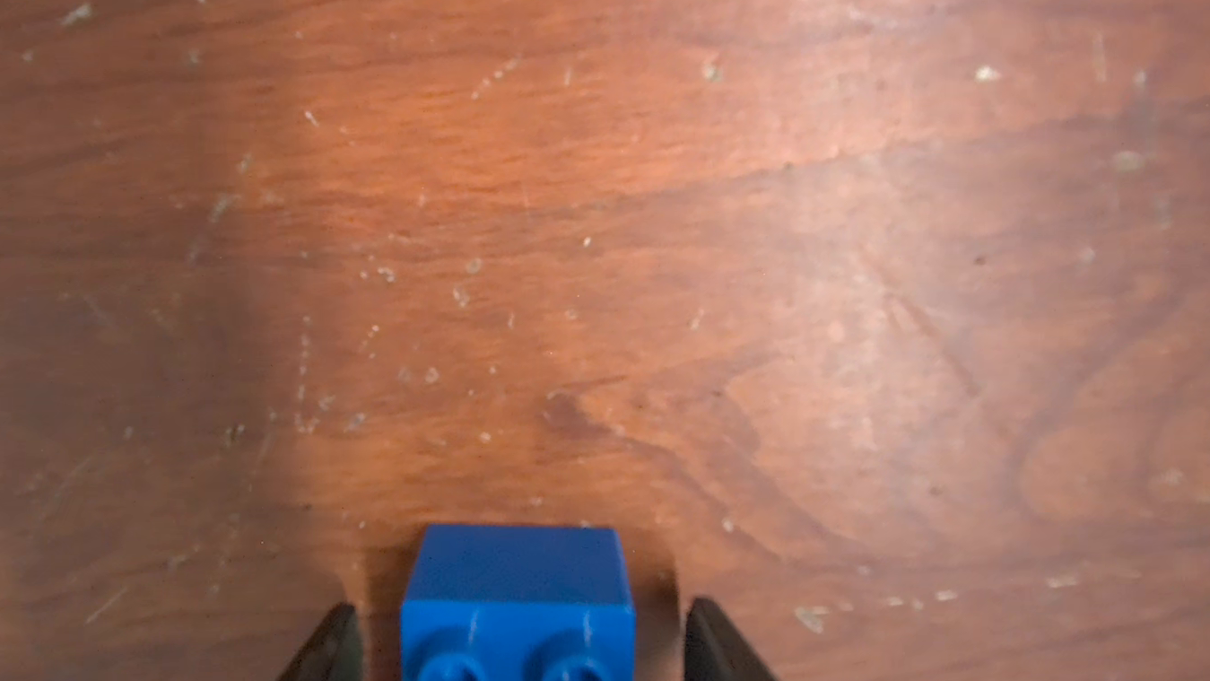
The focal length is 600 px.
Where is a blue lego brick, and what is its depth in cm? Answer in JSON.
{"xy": [516, 617], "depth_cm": 8.2}
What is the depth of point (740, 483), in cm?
9.9
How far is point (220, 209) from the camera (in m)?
0.096
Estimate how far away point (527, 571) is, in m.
0.089
